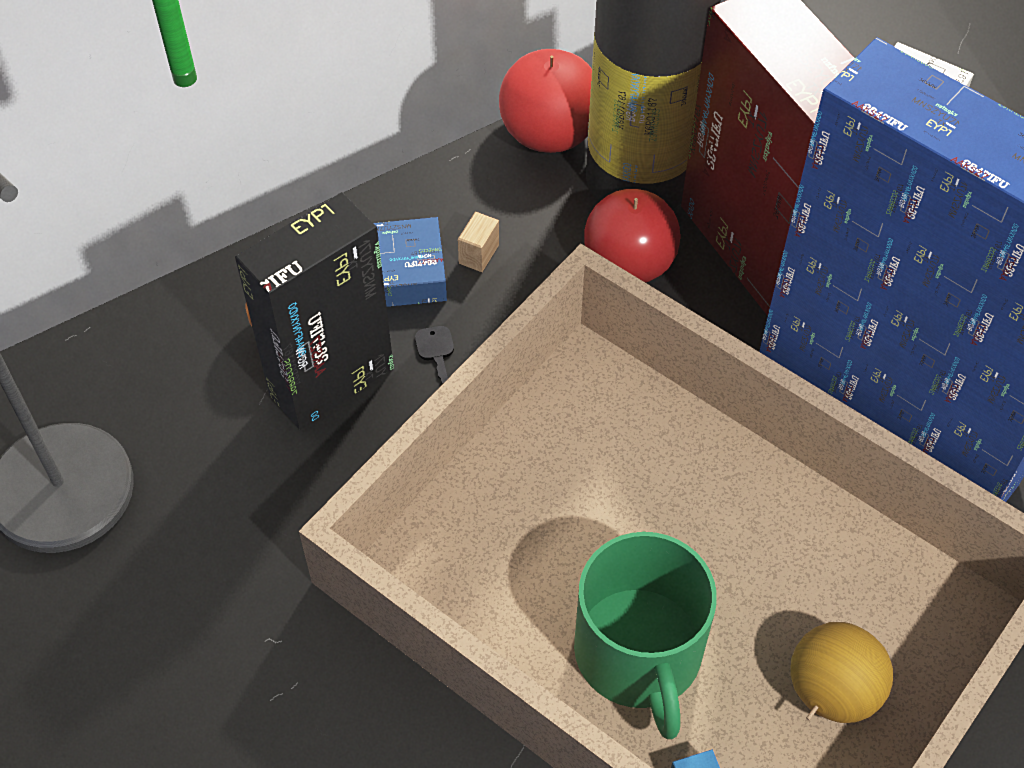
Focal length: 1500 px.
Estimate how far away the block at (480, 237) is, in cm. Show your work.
Actual size ~ 4.3 cm
Endpoints: (464, 265), (492, 218)
Size in the image = sqrt((492 - 464)**2 + (265 - 218)**2) = 55 px
Distance from the camera = focal length * actual size / size in the image = 1500 * 4.3 / 55 = 117.3 cm
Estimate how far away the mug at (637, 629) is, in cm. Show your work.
Actual size ~ 11.4 cm
Endpoints: (618, 703), (663, 534)
Size in the image = sqrt((663 - 618)**2 + (703 - 534)**2) = 175 px
Distance from the camera = focal length * actual size / size in the image = 1500 * 11.4 / 175 = 97.7 cm
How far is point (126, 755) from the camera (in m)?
0.95
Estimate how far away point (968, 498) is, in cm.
97.0
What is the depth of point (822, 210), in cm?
92.0
